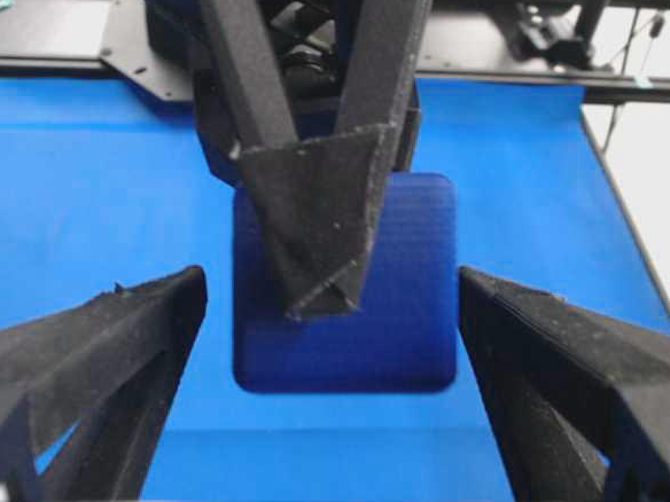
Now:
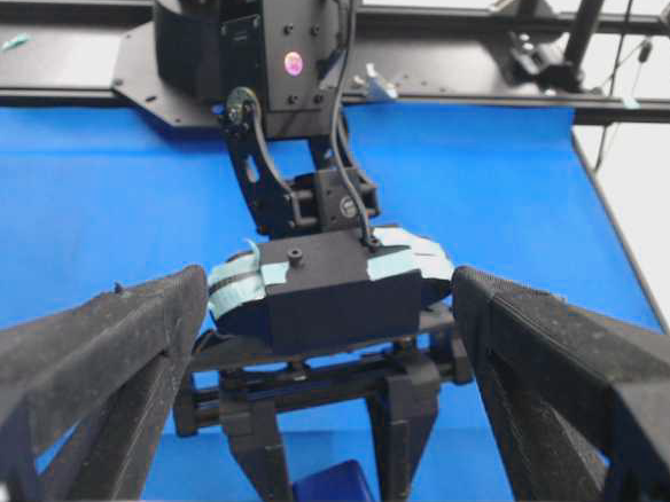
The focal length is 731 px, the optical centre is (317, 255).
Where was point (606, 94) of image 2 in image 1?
[617, 72]
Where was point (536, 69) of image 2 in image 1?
[545, 44]
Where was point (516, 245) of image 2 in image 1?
[521, 233]
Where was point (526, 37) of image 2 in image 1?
[534, 9]
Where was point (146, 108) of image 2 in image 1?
[135, 80]
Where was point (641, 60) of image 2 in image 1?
[653, 35]
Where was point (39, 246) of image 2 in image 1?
[21, 228]
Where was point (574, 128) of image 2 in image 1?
[583, 108]
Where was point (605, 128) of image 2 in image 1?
[614, 108]
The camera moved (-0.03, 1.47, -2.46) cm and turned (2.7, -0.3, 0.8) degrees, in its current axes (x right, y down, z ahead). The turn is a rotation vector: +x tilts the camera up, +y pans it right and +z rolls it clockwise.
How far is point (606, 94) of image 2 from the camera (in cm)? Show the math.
Match in image 1: (617, 72)
Lens distortion: small
With the camera's turn undone = (617, 72) rotated by (-2.7, 0.3, -0.8) degrees = (616, 104)
Shift in x = 616 − 606 = 10 px
Pixels from centre = 616 − 317 = 299 px
Depth = (focal length × move right − pixels from centre × move ahead) ÷ shift = (731 × (-0.03) − 299 × (-2.46)) ÷ 10 = (-21.93 − (-735.54)) ÷ 10 = 713.61 ÷ 10 = 71.4 cm
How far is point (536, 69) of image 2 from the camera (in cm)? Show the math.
Match in image 1: (545, 44)
Lens distortion: small
With the camera's turn undone = (545, 44) rotated by (-2.7, 0.3, -0.8) degrees = (544, 77)
Shift in x = 544 − 536 = 8 px, too small to triangulate
Estimated depth ≈ 72.5 cm
